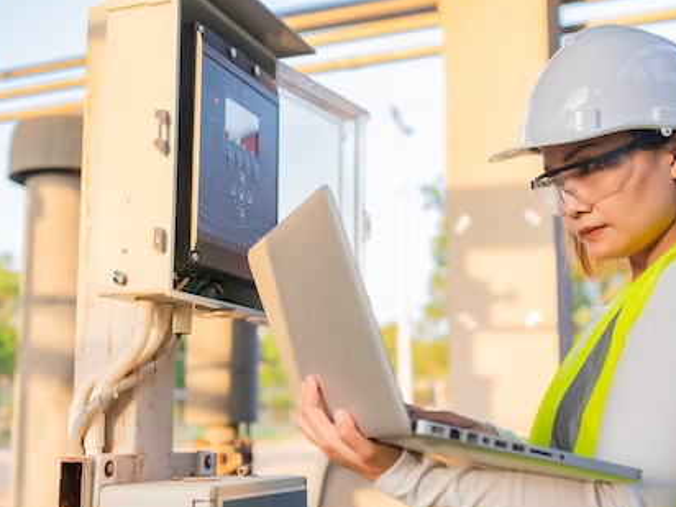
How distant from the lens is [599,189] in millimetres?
1252

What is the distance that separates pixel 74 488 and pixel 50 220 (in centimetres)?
217

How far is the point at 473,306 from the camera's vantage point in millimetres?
3297

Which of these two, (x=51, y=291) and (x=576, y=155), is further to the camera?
(x=51, y=291)

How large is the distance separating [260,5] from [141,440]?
943mm

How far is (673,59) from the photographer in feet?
4.35

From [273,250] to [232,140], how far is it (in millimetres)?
634

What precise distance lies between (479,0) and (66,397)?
2.24 meters

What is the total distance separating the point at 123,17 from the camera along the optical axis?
65.1 inches

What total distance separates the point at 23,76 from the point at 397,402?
15.3 ft

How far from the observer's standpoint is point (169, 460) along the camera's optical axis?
177cm

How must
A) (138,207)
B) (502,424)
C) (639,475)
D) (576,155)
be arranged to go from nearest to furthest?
(639,475) → (576,155) → (138,207) → (502,424)

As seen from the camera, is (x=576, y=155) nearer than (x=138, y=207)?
Yes

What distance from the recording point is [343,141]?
2.55 metres

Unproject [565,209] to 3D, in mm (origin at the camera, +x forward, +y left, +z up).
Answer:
(1301, -334, 65)

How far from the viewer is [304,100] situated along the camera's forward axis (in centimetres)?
238

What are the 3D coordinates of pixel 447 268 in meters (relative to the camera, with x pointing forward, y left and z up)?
(3.38, -0.42, -0.06)

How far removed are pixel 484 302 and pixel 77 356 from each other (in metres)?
1.88

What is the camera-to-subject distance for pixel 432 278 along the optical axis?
17.2 meters

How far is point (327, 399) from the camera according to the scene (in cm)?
115

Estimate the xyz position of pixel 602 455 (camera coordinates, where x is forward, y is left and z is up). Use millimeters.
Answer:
(1055, -318, -242)

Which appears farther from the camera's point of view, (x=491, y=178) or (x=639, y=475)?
(x=491, y=178)

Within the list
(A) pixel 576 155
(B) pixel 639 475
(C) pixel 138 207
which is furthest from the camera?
(C) pixel 138 207
